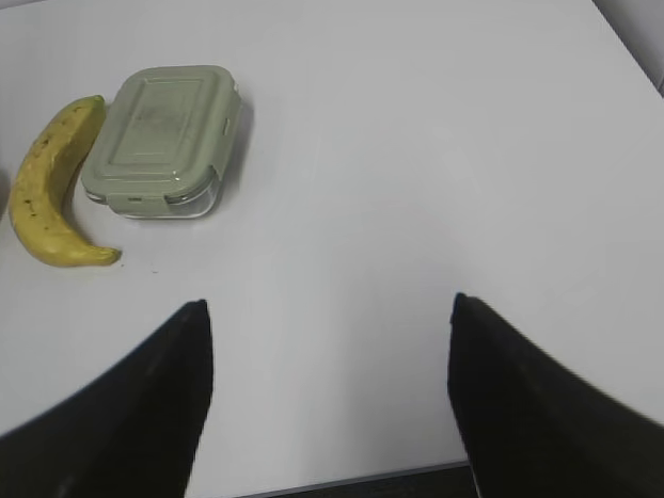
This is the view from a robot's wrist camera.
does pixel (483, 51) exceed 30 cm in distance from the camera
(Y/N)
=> Y
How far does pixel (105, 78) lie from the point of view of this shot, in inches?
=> Looks like 21.9 in.
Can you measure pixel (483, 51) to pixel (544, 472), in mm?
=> Estimated: 499 mm.
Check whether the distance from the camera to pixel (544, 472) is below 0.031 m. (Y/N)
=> N
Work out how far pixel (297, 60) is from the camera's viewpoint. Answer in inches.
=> Around 21.0 in.
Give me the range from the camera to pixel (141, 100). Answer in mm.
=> It's about 435 mm away.
